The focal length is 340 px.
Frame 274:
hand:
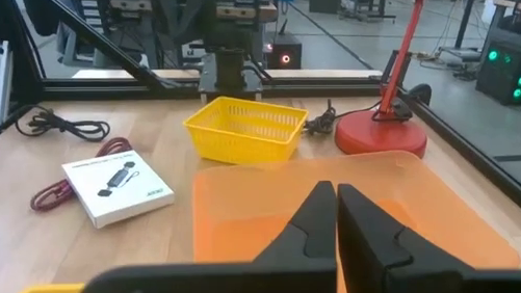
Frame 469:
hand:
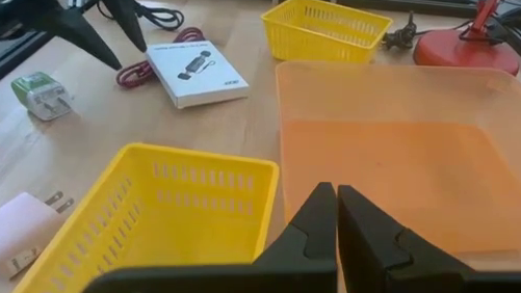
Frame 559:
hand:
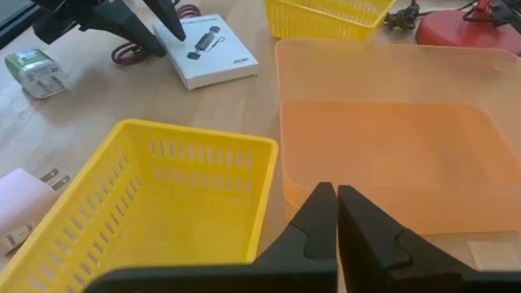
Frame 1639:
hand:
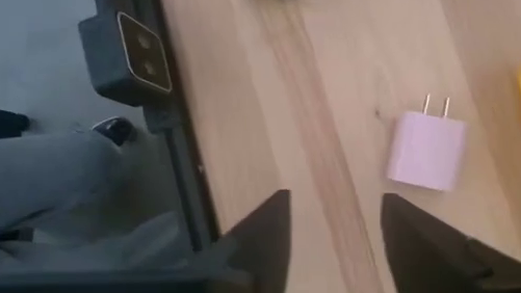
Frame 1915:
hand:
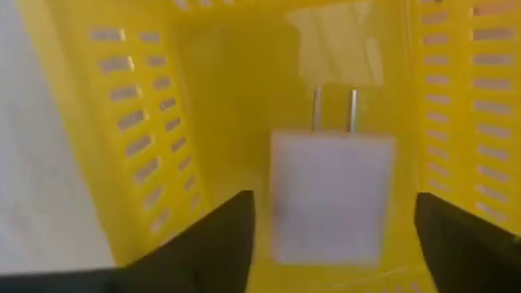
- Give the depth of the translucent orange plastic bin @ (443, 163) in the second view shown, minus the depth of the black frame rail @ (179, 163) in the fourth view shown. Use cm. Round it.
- 11 cm
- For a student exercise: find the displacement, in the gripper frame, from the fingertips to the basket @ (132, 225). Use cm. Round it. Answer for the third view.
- left: 13 cm, down: 8 cm and forward: 11 cm
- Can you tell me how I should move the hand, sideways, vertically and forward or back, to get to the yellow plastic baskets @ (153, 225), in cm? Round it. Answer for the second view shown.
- left: 13 cm, down: 9 cm and forward: 12 cm
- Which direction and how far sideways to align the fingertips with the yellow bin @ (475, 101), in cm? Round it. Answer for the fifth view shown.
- right: 4 cm
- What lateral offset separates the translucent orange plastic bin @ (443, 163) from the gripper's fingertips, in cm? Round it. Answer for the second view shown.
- right: 13 cm
